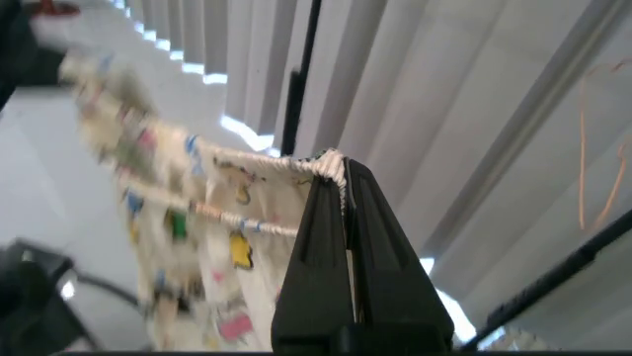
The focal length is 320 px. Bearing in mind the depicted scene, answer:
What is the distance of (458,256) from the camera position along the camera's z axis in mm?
1113

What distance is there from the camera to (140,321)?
3.294ft

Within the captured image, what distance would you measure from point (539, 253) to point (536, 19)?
63.6 centimetres

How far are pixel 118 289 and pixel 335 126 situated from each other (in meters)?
1.015

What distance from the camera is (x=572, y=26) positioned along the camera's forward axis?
71.5cm

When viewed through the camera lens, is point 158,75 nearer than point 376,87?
No

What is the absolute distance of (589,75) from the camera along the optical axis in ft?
2.378

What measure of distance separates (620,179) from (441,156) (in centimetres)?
43.5

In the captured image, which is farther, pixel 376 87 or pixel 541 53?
pixel 376 87

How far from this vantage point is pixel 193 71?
2.120 metres

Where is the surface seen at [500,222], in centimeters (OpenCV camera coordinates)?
(57.5, 14.1, 97.7)

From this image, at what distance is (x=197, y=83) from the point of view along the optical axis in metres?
2.039

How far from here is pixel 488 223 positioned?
3.293ft

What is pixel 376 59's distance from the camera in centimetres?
111.7

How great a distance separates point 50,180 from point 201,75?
43.38 inches

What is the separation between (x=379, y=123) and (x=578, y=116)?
0.590m

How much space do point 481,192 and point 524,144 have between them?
0.657 feet

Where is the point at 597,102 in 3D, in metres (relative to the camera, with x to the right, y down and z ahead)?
(0.656, -0.172, 0.727)

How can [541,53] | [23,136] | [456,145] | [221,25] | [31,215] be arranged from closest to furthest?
[541,53]
[456,145]
[31,215]
[23,136]
[221,25]

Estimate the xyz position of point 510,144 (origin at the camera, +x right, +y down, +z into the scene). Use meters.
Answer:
(0.559, -0.092, 0.902)

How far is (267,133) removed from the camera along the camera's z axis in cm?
171.4

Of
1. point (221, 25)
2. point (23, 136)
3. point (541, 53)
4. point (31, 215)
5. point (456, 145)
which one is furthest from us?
point (221, 25)

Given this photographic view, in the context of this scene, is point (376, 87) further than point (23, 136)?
No
